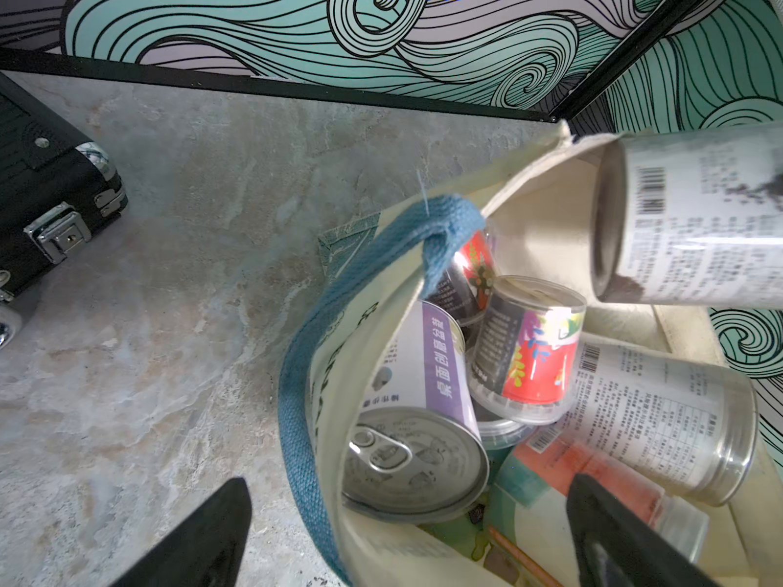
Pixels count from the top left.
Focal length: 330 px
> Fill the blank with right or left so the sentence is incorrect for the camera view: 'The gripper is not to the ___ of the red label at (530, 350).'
Left
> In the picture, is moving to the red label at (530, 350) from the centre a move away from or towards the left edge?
Away from
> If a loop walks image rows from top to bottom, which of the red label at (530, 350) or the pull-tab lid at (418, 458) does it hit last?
The pull-tab lid
